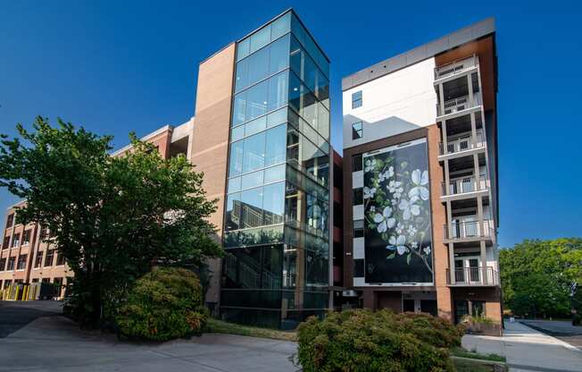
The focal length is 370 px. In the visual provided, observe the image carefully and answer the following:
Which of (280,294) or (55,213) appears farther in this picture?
(280,294)

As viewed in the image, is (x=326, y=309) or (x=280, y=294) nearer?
(x=280, y=294)

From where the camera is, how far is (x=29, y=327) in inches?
573

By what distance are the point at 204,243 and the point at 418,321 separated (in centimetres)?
1259

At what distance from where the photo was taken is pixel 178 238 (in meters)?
17.5

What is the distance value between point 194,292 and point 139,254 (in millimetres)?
4063

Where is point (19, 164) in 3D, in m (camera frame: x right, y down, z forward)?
(-11.00, -0.89, 14.95)

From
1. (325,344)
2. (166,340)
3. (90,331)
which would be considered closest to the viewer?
(325,344)

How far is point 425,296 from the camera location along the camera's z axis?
27.6 metres

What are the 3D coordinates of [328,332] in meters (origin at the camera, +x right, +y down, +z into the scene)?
(0.74, 2.86, 7.25)

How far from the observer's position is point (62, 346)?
11.5 m

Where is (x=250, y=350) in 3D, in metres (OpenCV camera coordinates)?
(-1.45, 5.83, 13.15)

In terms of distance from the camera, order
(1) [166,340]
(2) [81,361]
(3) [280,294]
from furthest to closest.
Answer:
(3) [280,294]
(1) [166,340]
(2) [81,361]

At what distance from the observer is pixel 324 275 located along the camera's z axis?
2528 cm

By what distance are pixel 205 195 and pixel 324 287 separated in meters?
10.4

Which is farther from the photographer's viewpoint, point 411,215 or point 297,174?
point 411,215

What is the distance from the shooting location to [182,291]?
14297 millimetres

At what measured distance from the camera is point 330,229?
28484mm

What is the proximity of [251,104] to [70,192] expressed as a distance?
1382 cm

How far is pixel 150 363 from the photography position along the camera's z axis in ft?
31.6

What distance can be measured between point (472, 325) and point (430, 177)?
10388mm

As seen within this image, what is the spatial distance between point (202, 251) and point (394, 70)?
73.5ft

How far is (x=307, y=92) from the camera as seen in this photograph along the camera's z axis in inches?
1013
